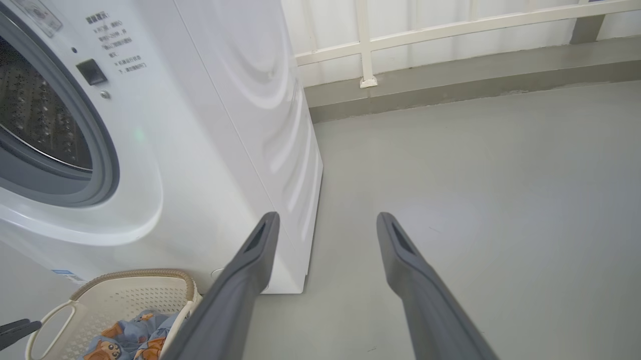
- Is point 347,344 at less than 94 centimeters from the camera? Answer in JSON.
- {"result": true}
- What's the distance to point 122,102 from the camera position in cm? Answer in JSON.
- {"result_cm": 23.9}
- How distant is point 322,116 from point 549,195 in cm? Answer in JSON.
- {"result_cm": 73.8}
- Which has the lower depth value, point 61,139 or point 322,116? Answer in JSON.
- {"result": "point 61,139"}
